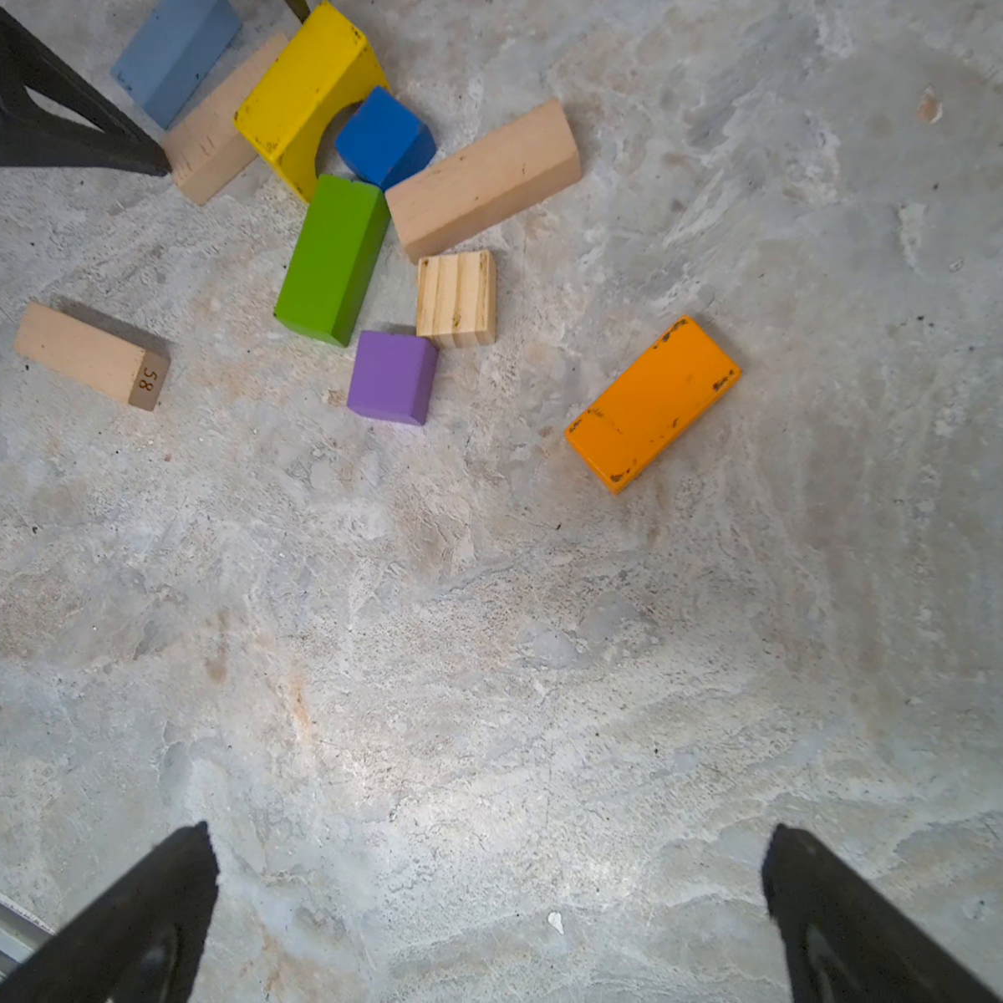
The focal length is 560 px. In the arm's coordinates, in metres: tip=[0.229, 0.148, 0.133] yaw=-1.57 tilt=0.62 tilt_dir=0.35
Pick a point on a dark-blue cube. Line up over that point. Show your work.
Dark-blue cube: at (385, 139)
Going straight down, the gripper lands at: (559, 721)
Gap right in the image ≈ -0.064 m
Gap up in the image ≈ 0.219 m
Image right, in the arm's axes = (cos(yaw), sin(yaw)) = (cos(-1.57), sin(-1.57)) = (0.001, -1.000)
Image up, in the arm's axes = (-sin(yaw), cos(yaw)) = (1.000, 0.001)
Move = gap right × image right + gap up × image up = -0.064 × (0.001, -1.000) + 0.219 × (1.000, 0.001) = (0.219, 0.064) m
Goal = tip + move = (0.229, 0.148) + (0.219, 0.064) = (0.448, 0.212) m
Length of the move = √(0.219² + 0.064²) = 0.228 m
Lined up before the move (within 0.02 m)? 0.228 ≥ 0.02, so no
